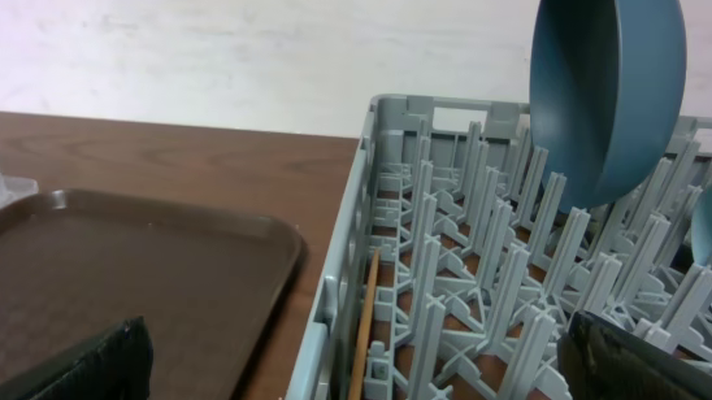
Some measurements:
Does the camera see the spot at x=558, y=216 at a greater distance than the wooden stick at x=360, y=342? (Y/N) Y.
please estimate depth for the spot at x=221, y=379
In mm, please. ~269 mm.
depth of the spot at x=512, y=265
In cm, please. ~25.6 cm.
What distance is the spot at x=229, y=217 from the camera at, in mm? ~407 mm.
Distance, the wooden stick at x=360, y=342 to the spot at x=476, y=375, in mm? ~75 mm.
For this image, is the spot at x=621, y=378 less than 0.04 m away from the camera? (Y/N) N.
